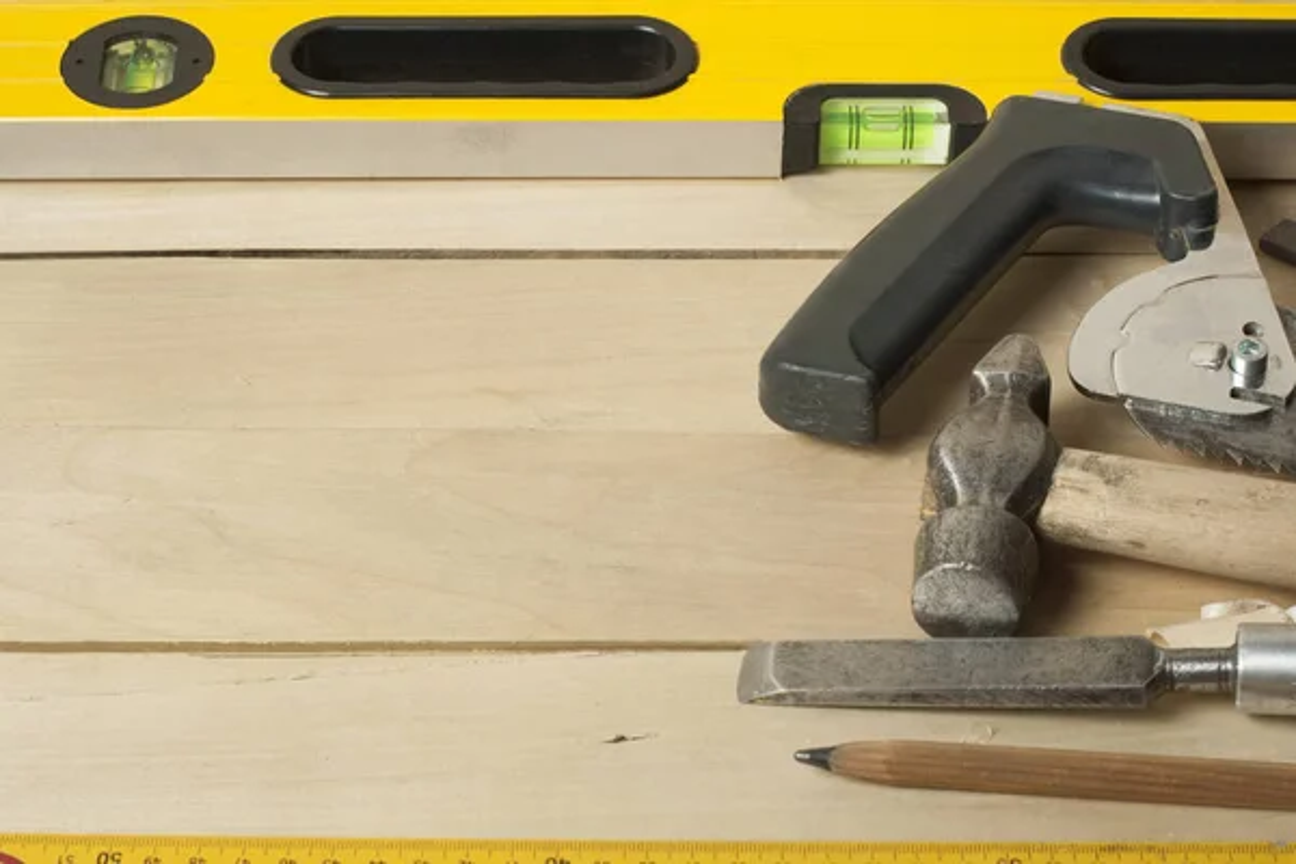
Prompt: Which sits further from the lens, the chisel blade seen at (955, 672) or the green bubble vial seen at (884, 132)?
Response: Looks like the green bubble vial.

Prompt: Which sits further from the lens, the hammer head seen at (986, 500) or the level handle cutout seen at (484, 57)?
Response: Looks like the level handle cutout.

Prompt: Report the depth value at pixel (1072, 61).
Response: That's 79.9 cm.

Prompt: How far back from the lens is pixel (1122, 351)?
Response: Roughly 70.7 cm.

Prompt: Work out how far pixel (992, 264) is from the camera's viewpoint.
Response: Around 73.2 cm.

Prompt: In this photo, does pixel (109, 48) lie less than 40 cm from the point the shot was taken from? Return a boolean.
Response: false

